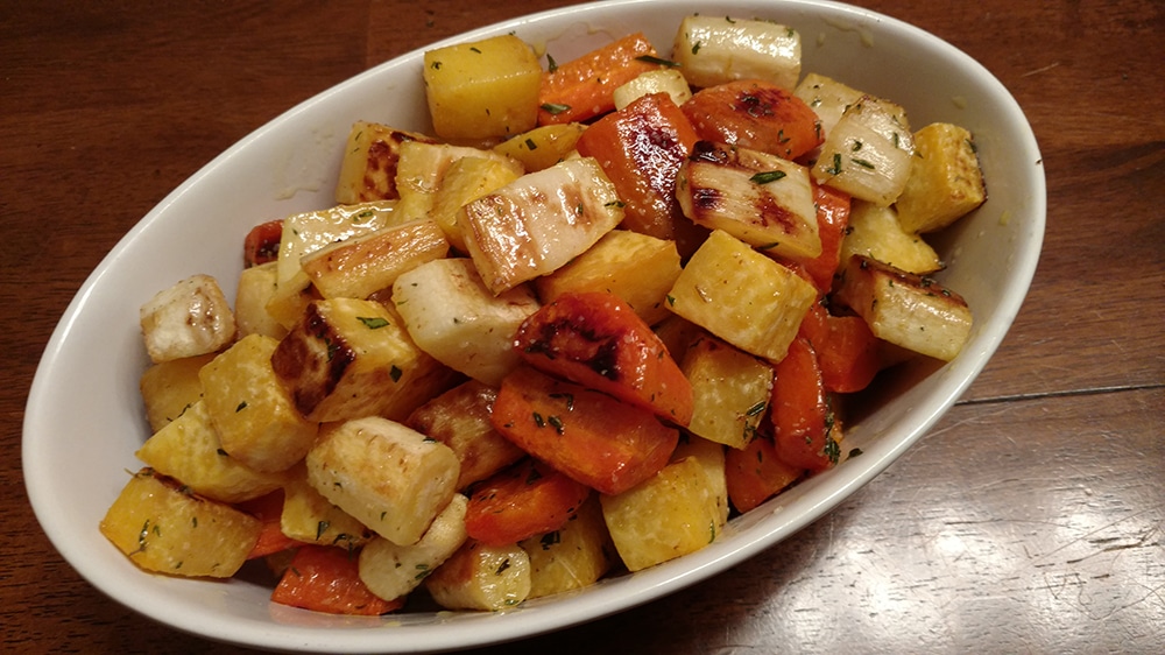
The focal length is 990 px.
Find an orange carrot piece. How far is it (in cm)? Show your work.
Location: (581, 431)
Opposite edges: (498, 396), (665, 464)
Size in the image = √((665 − 498)² + (464 − 396)²) = 180 px
Actual size ≈ 3.8 cm
Depth = focal length × actual size / size in the image = 990 × 3.8 / 180 = 20.9 cm
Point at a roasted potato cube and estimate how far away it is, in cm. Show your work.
Location: (355, 364)
Opposite edges: (276, 350), (446, 380)
Size in the image = √((446 − 276)² + (380 − 350)²) = 173 px
Actual size ≈ 3.6 cm
Depth = focal length × actual size / size in the image = 990 × 3.6 / 173 = 20.6 cm
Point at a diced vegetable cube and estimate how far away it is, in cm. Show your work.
Location: (539, 222)
Opposite edges: (472, 256), (612, 184)
Size in the image = √((612 − 472)² + (256 − 184)²) = 157 px
Actual size ≈ 3.4 cm
Depth = focal length × actual size / size in the image = 990 × 3.4 / 157 = 21.4 cm
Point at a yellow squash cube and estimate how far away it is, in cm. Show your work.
Location: (178, 529)
Opposite edges: (108, 509), (251, 549)
Size in the image = √((251 − 108)² + (549 − 509)²) = 148 px
Actual size ≈ 3.2 cm
Depth = focal length × actual size / size in the image = 990 × 3.2 / 148 = 21.4 cm
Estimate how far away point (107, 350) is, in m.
0.239
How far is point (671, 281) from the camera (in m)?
0.222
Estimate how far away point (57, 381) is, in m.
0.227
